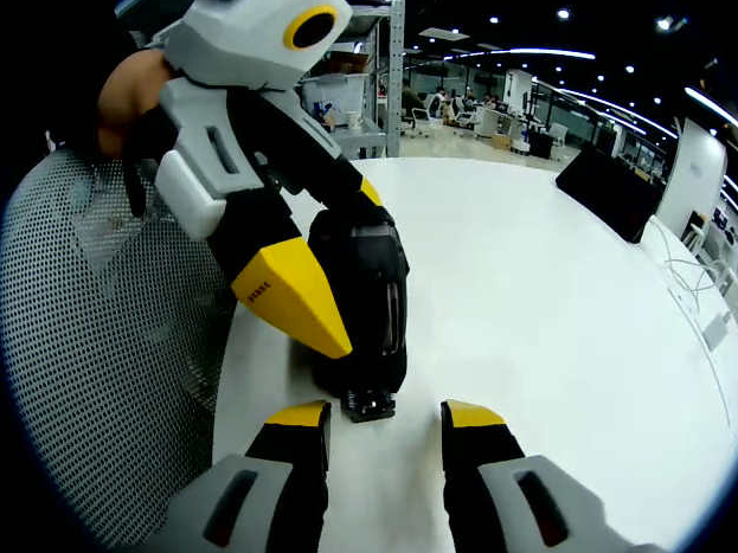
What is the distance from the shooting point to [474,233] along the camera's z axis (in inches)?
10.05

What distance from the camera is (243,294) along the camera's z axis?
74 millimetres

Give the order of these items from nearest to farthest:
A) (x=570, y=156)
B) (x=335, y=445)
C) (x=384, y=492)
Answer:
(x=384, y=492)
(x=335, y=445)
(x=570, y=156)

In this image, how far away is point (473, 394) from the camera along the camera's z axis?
0.425 ft

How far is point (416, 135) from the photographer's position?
145.86 inches

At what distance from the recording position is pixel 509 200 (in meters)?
0.33

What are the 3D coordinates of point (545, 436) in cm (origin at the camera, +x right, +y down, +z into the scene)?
(10.6, 9.5, 10.0)

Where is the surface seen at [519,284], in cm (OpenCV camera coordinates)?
(13.3, 0.6, 19.6)

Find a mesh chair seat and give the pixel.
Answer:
[96,349]

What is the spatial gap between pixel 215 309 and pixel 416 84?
241.90 inches

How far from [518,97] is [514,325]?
6138 millimetres

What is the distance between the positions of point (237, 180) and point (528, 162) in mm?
4351

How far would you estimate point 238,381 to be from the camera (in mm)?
138

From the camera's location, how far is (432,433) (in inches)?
4.50

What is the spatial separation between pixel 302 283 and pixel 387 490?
0.359 ft

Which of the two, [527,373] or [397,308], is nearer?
[397,308]

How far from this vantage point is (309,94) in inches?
33.96

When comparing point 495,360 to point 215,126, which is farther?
point 495,360

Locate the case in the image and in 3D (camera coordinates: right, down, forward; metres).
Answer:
[361, 291], at (-0.003, 0.006, 0.100)
